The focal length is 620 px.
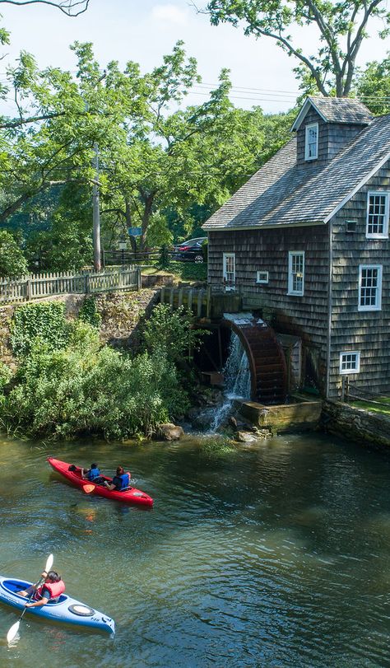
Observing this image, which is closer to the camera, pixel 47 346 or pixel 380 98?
pixel 47 346

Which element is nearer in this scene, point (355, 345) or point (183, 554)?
point (183, 554)

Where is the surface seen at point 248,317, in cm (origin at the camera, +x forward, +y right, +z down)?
(2467, 213, -65)

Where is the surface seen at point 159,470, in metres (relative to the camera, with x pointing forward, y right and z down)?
(18.45, -1.06, 4.04)

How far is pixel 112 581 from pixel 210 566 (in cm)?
210

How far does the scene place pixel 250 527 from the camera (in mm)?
14977

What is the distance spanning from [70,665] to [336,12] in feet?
115

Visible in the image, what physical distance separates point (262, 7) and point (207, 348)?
20.6m

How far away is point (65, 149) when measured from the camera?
953 inches

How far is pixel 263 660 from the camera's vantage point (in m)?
10.4

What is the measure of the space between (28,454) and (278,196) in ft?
46.7

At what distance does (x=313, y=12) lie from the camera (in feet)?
114

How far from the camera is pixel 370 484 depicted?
1742 centimetres

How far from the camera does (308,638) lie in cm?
1091

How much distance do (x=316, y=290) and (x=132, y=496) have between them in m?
10.5

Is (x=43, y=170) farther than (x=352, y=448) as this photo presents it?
Yes

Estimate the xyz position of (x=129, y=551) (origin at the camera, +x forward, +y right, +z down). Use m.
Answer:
(13.77, -1.44, 4.80)

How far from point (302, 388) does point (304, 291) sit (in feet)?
12.0

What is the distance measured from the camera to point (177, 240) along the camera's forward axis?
57.8 meters

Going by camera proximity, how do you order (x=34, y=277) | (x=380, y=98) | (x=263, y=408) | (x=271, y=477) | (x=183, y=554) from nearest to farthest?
(x=183, y=554) < (x=271, y=477) < (x=263, y=408) < (x=34, y=277) < (x=380, y=98)

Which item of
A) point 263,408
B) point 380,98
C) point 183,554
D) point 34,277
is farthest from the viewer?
point 380,98

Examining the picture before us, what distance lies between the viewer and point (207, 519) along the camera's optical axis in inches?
603

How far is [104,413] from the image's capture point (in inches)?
837
